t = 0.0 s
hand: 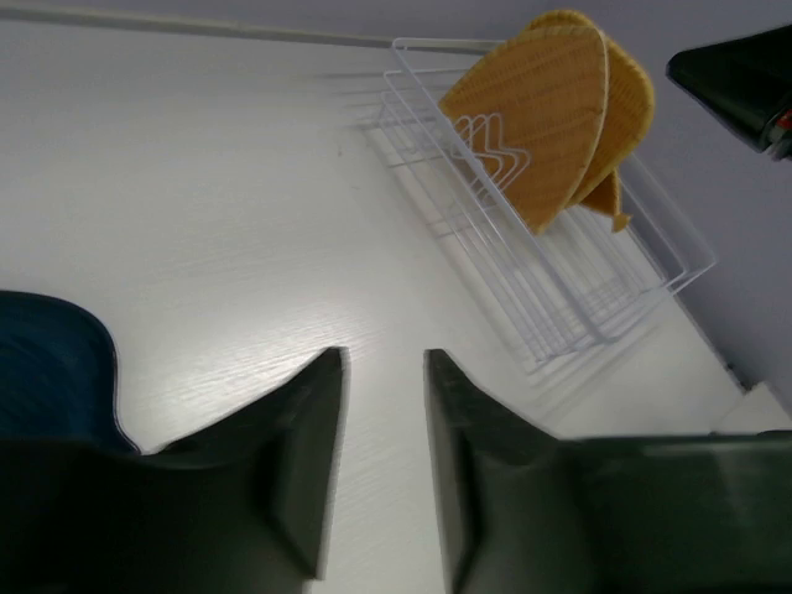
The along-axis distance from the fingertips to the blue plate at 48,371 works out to 0.09 m.
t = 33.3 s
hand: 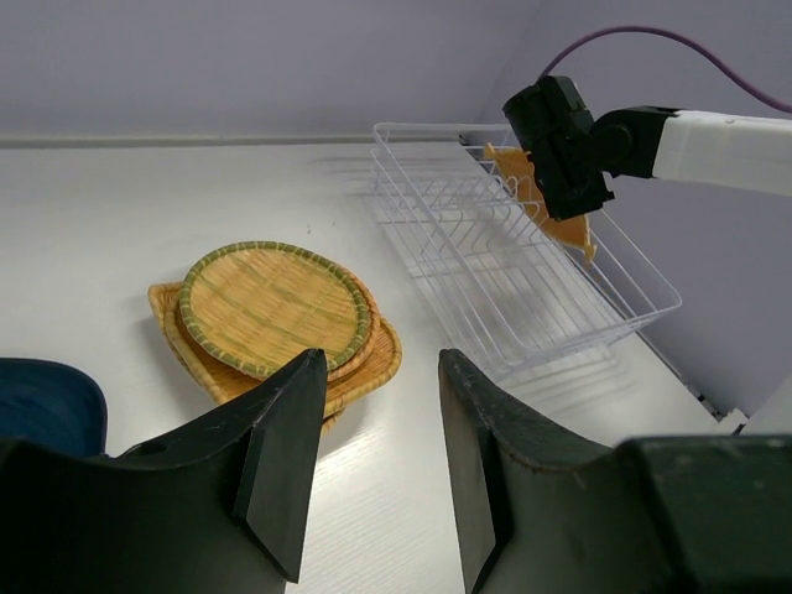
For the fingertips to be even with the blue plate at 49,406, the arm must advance 0.09 m.
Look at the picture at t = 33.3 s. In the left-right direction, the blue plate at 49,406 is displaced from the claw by 0.27 m left.
